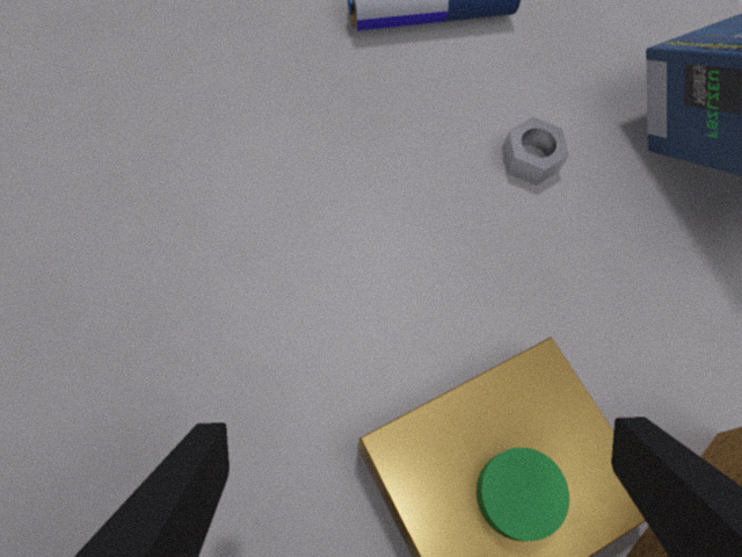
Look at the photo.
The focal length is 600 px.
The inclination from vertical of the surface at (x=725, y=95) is 0°.
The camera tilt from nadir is 24°.
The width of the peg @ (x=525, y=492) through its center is 22 mm.
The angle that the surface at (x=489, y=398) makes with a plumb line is 90°.
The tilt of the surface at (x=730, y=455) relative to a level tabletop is 90°.
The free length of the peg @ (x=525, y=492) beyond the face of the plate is 7 mm.
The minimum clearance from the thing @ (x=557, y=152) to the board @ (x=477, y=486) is 62 mm.
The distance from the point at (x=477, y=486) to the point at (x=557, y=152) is 116 mm.
